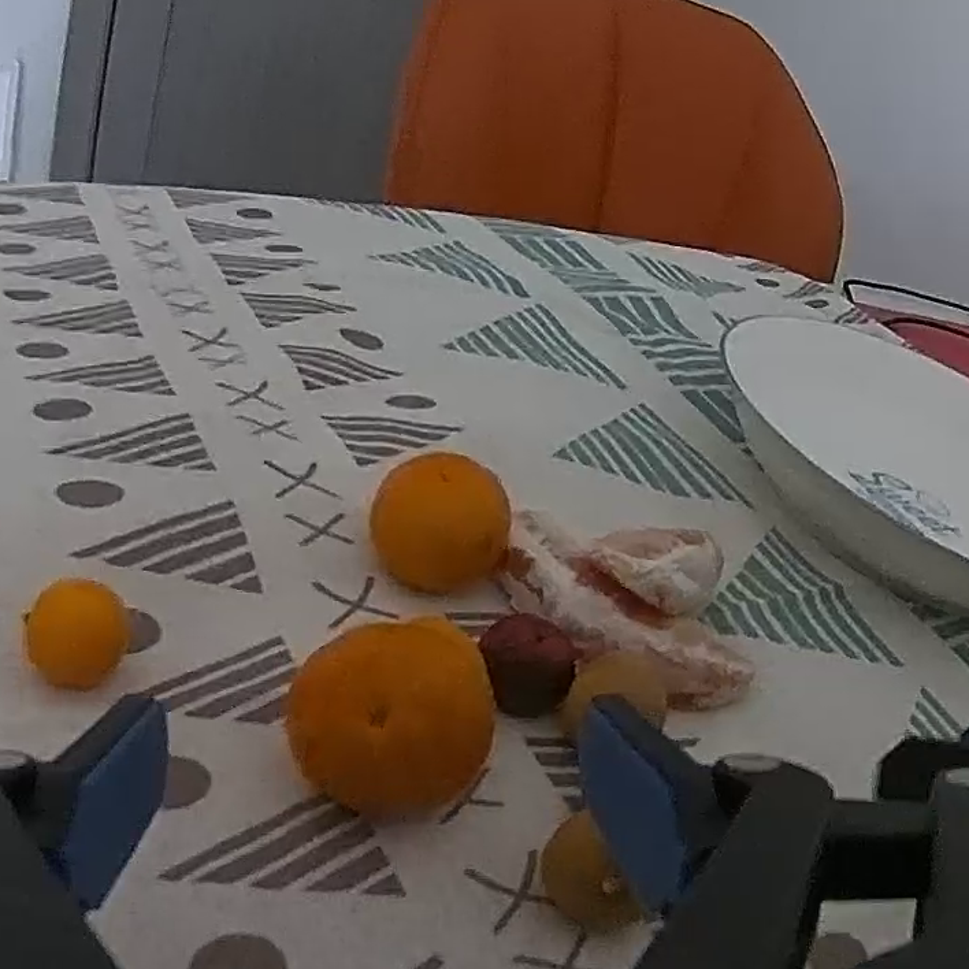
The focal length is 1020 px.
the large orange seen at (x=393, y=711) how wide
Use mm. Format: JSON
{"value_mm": 43}

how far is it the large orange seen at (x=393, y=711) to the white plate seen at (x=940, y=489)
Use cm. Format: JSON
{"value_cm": 32.3}

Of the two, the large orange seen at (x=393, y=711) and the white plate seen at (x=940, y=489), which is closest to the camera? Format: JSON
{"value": "large orange"}

